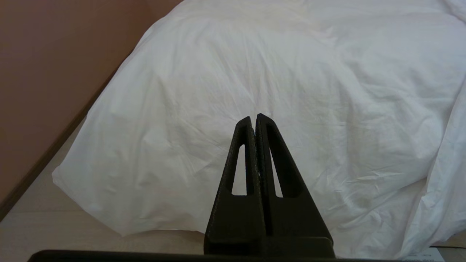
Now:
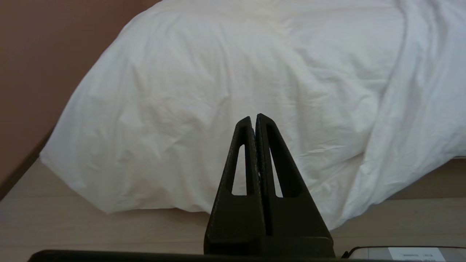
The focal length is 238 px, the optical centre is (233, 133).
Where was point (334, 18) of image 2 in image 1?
[383, 26]
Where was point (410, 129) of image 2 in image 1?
out of view
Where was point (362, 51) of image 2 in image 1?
[424, 66]
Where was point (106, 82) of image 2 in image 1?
[129, 97]
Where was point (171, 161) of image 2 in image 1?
[199, 185]
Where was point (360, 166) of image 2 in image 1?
[422, 198]
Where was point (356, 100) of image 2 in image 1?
[418, 122]
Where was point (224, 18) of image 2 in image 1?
[261, 26]
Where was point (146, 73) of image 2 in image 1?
[175, 88]
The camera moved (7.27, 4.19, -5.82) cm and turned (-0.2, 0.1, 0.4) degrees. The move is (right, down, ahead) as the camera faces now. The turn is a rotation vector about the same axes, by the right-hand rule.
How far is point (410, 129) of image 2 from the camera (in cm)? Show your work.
Match in image 1: out of view, so can't triangulate
Depth: about 43.1 cm
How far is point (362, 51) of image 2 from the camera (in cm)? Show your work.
Match in image 1: (424, 66)
Lens distortion: small
Corrected for the turn = (424, 66) rotated by (0.2, -0.1, -0.4) degrees = (423, 64)
Parallax in x = 423 - 362 = 61 px
Pixels from centre = 423 - 233 = 190 px
Depth = (focal length * move right - pixels from centre * move ahead) / parallax = (238 * 7.27 - 190 * (-5.82)) / 61 = (1730.26 - (-1105.8)) / 61 = 2836.06 / 61 = 46.5 cm
